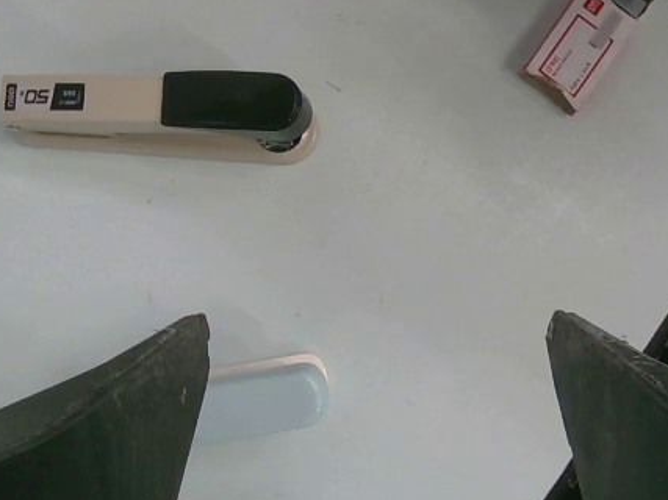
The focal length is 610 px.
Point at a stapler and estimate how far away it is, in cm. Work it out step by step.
Position in the image: (219, 114)
Edge pixels: (2, 99), (314, 122)
Apparent size = √((314 − 2)² + (122 − 99)²) = 313 px
Real size ≈ 14.7 cm
Distance from the camera = focal length × real size / apparent size = 610 × 14.7 / 313 = 28.6 cm
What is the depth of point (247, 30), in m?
0.331
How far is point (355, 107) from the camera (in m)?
0.337
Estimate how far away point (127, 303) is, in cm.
31.4
